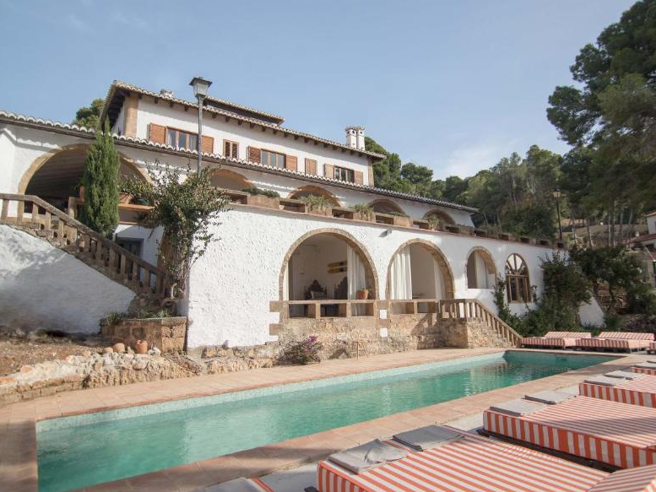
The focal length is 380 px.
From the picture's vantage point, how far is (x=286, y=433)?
6865mm

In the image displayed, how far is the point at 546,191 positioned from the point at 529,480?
3296 centimetres

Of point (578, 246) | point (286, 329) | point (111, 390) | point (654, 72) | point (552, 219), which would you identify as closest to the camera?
point (111, 390)

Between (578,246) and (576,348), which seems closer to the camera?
(576,348)

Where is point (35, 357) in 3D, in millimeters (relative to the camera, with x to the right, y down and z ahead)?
(-6696, 2575, 9425)

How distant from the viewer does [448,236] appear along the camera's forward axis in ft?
57.7

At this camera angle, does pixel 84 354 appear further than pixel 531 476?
Yes

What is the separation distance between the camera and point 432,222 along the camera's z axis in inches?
676

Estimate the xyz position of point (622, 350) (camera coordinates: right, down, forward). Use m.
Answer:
(10.43, 3.70, 12.68)

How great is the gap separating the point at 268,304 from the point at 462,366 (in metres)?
6.84

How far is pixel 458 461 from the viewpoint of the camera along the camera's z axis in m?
3.59

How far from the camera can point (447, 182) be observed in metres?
47.3

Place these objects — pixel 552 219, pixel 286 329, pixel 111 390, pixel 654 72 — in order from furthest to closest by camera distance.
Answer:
1. pixel 552 219
2. pixel 654 72
3. pixel 286 329
4. pixel 111 390

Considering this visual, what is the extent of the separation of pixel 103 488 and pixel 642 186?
2367 centimetres

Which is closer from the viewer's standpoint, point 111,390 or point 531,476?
point 531,476

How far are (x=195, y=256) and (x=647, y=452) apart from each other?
11.0 meters

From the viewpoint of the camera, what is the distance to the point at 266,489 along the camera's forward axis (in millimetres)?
3334

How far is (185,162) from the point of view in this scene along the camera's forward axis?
17.3 meters

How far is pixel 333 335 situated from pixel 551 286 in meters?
13.9

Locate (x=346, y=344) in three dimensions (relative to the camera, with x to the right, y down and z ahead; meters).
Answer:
(0.71, 3.55, 13.73)

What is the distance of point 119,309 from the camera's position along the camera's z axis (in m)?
12.0

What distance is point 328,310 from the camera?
53.1 feet

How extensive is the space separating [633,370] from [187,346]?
11.1 meters
